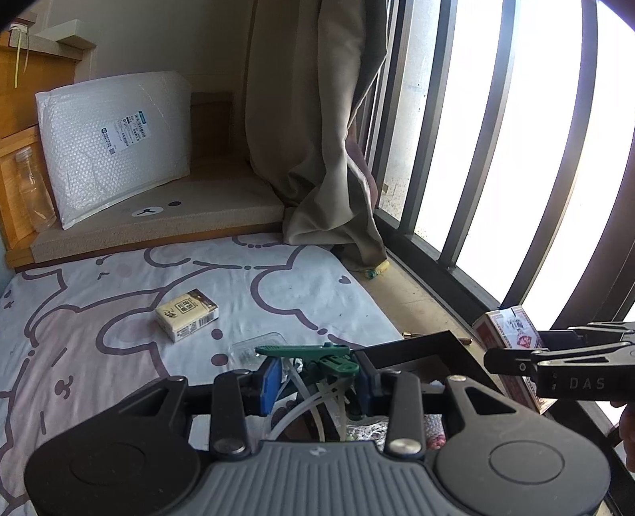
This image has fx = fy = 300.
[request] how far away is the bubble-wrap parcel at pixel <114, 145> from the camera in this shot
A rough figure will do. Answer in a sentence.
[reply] Along the camera's viewing axis, the bubble-wrap parcel at pixel <114, 145> is 21 in out.
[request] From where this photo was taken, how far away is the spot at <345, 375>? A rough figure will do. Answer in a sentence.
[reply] From the viewpoint of this photo, the spot at <345, 375> is 5 in away.
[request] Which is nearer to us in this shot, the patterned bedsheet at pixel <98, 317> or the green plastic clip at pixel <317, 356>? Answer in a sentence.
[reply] Of the patterned bedsheet at pixel <98, 317> and the green plastic clip at pixel <317, 356>, the shallower in depth is the green plastic clip.
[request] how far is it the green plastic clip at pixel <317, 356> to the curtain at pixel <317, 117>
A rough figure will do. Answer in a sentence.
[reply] A straight line from the green plastic clip at pixel <317, 356> to the curtain at pixel <317, 117> would be 21 in long.
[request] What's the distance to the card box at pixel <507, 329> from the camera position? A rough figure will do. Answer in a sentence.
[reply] From the viewpoint of this photo, the card box at pixel <507, 329> is 7 in away.
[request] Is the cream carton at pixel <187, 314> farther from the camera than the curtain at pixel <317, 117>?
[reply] No
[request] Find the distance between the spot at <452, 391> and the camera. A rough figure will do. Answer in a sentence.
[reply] The z-distance from the camera to the spot at <452, 391> is 3 in.
